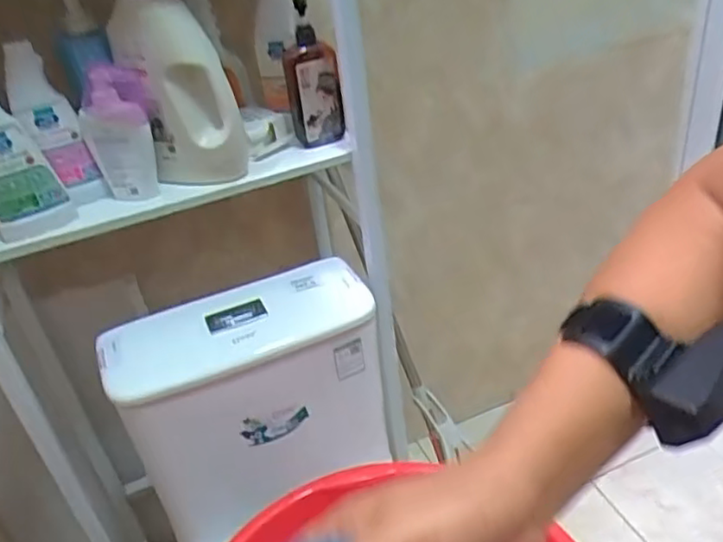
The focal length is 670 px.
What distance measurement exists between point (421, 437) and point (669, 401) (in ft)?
4.65

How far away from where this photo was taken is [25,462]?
1.30 meters

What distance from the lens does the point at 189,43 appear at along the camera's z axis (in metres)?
0.78

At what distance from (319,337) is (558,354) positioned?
1.932 ft

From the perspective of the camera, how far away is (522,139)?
4.613ft

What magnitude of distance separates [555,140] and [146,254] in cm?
89.8

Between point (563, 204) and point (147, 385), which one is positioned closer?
point (147, 385)

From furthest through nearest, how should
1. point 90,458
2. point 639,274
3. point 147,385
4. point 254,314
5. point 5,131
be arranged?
point 90,458 → point 254,314 → point 147,385 → point 5,131 → point 639,274

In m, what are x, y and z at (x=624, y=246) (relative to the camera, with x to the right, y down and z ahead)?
(0.154, -0.014, 0.391)

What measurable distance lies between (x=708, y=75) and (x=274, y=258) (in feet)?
3.69

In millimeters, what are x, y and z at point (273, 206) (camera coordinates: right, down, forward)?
(-159, -116, 1201)

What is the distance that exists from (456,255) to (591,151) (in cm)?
41.2

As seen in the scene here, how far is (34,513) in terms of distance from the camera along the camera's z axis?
134.7 cm

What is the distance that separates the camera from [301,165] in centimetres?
91.9

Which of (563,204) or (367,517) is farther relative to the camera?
(563,204)

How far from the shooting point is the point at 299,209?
1257mm

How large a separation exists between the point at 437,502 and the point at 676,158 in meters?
1.63

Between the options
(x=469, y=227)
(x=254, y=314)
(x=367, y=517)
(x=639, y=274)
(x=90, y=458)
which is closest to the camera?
(x=367, y=517)

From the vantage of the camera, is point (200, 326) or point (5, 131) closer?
point (5, 131)

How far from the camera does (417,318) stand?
151.2cm

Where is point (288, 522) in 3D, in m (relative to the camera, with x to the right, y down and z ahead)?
(-0.093, 0.317, 0.839)

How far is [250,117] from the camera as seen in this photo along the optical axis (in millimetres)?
948

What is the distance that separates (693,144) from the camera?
5.523 feet
